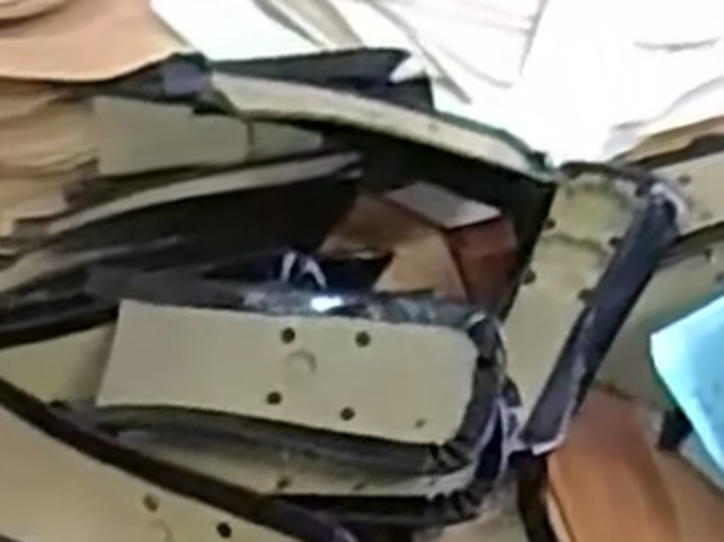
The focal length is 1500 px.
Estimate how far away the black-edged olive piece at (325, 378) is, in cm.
39.3
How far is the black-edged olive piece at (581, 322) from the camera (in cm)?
45.3
